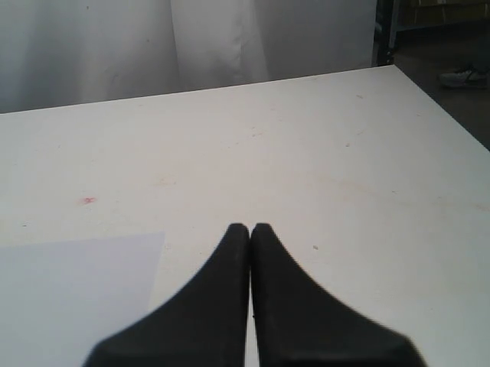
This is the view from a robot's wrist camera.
teleop check: sideways distance from claw to the paper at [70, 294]? I need it in inches. A rough figure will do. Answer in a sentence. -> The lateral move that lines the hand up with the paper is 6 inches left.
Do the fingers need to come up or go down in the wrist cam's view to aim at the paper? Answer in a sentence. -> To be aimed dead at the paper, I should move in my camera view down.
Along the approach vector, what's the offset from the TCP to the paper? I need it in inches. A rough figure will do. Answer in a sentence. -> The forward offset of the paper from the gripper's fingertips along the tool axis is 7 inches.
